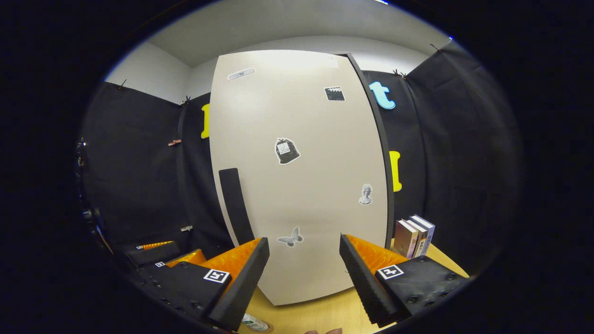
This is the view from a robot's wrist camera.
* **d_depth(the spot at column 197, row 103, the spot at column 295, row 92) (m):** 0.53
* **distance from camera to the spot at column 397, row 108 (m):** 0.72
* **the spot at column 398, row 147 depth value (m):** 0.71
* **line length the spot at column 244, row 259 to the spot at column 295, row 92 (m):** 0.32
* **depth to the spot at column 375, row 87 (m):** 0.73
